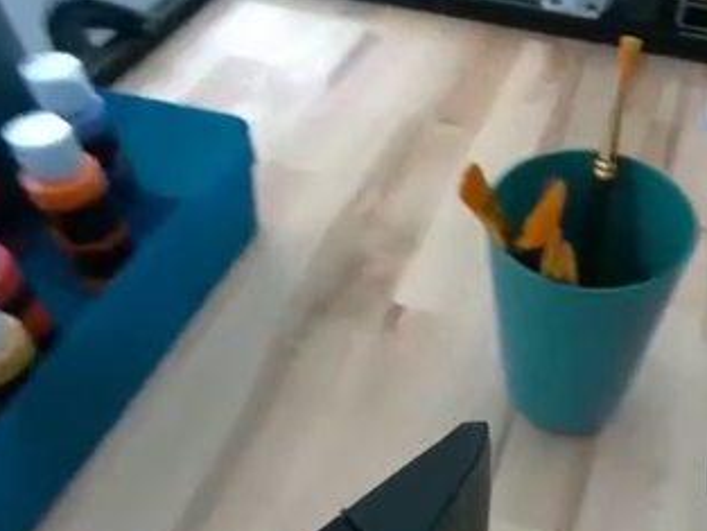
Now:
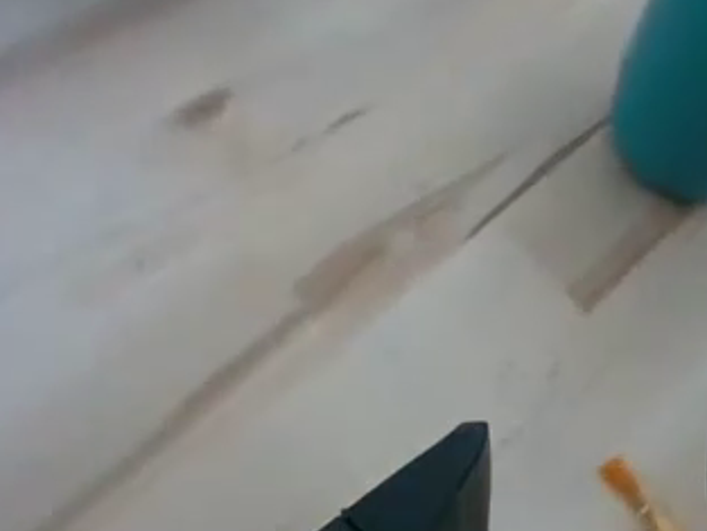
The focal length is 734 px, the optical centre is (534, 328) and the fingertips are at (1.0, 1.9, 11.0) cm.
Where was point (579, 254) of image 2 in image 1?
[547, 505]
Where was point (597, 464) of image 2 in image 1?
out of view
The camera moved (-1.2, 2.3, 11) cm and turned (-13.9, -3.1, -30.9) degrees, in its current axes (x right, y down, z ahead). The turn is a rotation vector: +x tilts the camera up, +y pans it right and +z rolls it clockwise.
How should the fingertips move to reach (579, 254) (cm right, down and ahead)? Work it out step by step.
Match in image 1: (547, 505)
Lens distortion: small
With the camera's turn undone = (547, 505) rotated by (13.9, 3.1, 30.9) degrees = (540, 324)
Shift in y = 324 - 254 = 70 px
Pixels from centre = 324 - 328 = -4 px
Depth = (focal length * move down - pixels from centre * move ahead) / shift = (734 * 2.3 - (-4) * 11) / 70 = (1688.2 - (-44)) / 70 = 1732.2 / 70 = 24.7 cm
Right of the camera = (x - centre x) * depth / focal length = (579 - 534) * 24.7 / 734 = 1.5 cm
Down from the camera = (y - centre y) * depth / focal length = (254 - 328) * 24.7 / 734 = -2.5 cm
Offset = (right, down, depth) - fingertips = (1.5, -2.5, 24.7) - (1.0, 1.9, 11.0) = (0.5, -4.4, 13.7) cm
Between the fingers? no
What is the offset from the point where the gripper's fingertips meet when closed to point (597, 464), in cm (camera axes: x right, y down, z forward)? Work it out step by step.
Match in image 1: out of view, so can't triangulate
Depth: about 21.9 cm
Right of the camera = (x - centre x) * depth / focal length = (597 - 534) * 21.9 / 734 = 1.9 cm
Down from the camera = (y - centre y) * depth / focal length = (464 - 328) * 21.9 / 734 = 4.1 cm
Offset = (right, down, depth) - fingertips = (1.9, 4.1, 21.9) - (1.0, 1.9, 11.0) = (0.9, 2.2, 10.9) cm
Between the fingers? no
